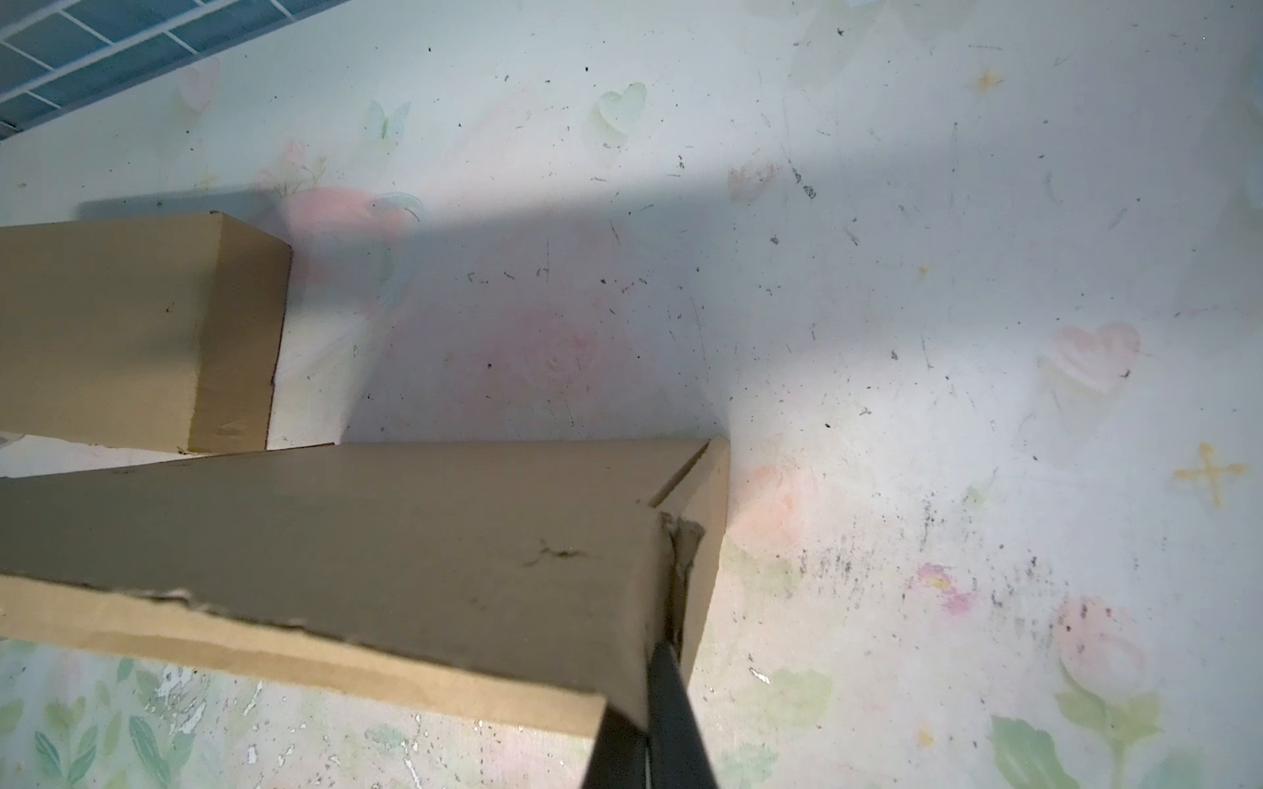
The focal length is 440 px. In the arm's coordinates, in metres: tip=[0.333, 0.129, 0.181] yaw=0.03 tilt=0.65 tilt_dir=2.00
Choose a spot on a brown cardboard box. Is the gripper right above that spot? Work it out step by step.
Brown cardboard box: at (142, 308)
Spot straight below the gripper: (722, 544)
Error right in the image ≈ -0.409 m
Error up in the image ≈ 0.154 m
Image right, in the arm's axes = (cos(yaw), sin(yaw)) = (cos(0.03), sin(0.03)) = (1.000, 0.030)
Image up, in the arm's axes = (-sin(yaw), cos(yaw)) = (-0.030, 1.000)
Move = error right × image right + error up × image up = -0.409 × (1.000, 0.030) + 0.154 × (-0.030, 1.000) = (-0.414, 0.142) m
Goal = tip + move = (0.333, 0.129) + (-0.414, 0.142) = (-0.081, 0.271) m
Length of the move = √((-0.414)² + 0.142²) = 0.438 m
Lined up (within 0.02 m)? 0.438 ≥ 0.02, so no
